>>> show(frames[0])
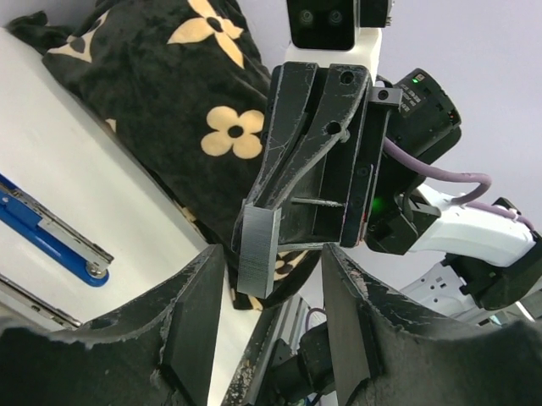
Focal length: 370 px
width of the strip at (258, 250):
1.5 centimeters
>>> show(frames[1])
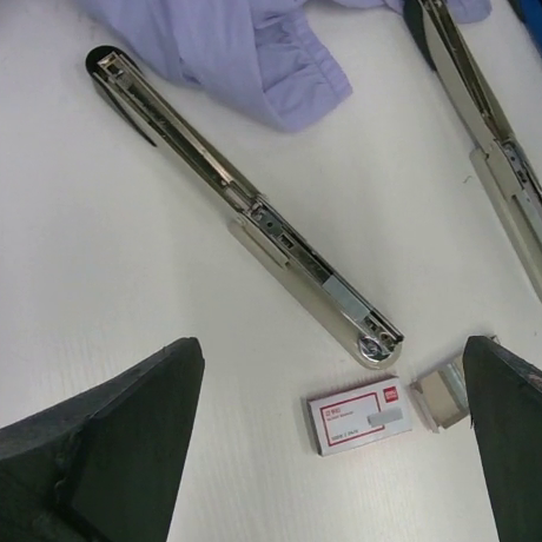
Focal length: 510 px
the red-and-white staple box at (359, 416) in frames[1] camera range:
35.1 centimeters
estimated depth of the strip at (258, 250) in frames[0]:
14.4 centimeters
